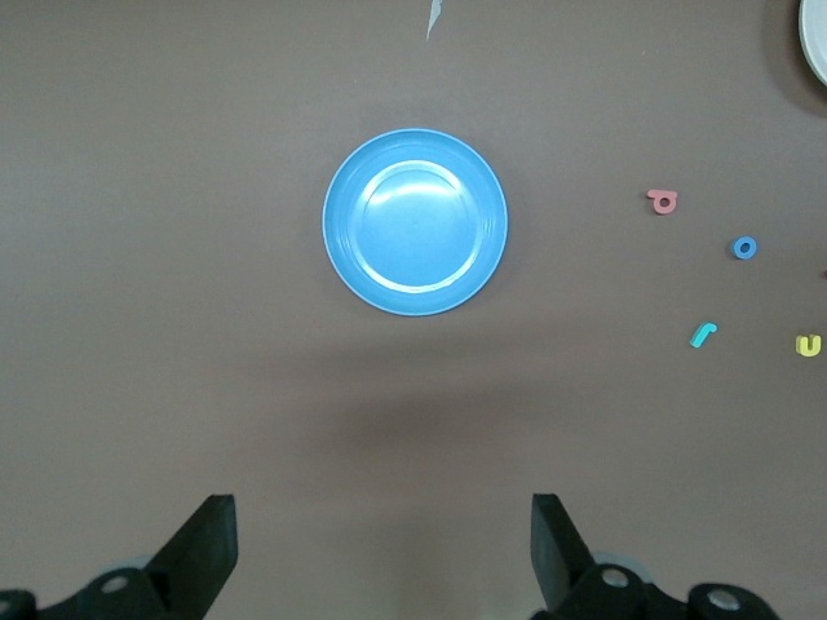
[request] how far the blue plate at pixel x=415, y=221 from gripper fingers
[m] A rough figure will do.
[reply] 0.42
